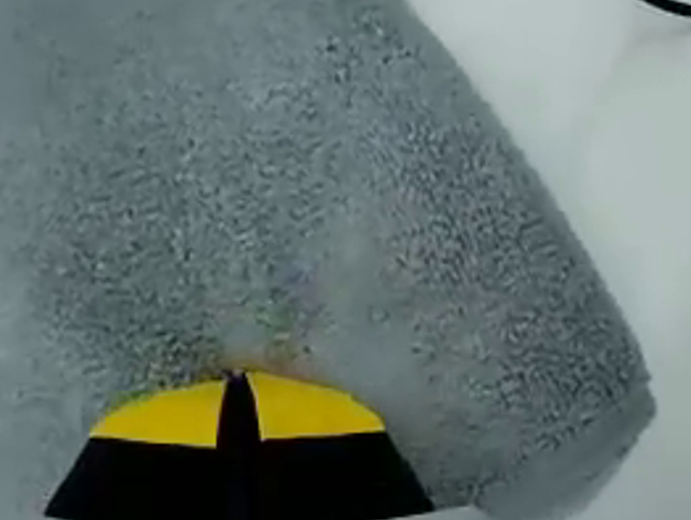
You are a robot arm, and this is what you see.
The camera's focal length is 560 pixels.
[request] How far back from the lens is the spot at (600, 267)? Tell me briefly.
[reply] Approximately 13.7 cm.
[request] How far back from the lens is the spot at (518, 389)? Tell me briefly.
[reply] Approximately 12.1 cm.
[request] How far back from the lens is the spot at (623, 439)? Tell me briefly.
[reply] Approximately 12.4 cm.
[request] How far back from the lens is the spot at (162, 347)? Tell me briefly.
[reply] Approximately 12.6 cm.
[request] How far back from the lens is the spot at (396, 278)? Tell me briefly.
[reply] Approximately 12.8 cm.
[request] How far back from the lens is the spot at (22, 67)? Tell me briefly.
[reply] Approximately 14.6 cm.
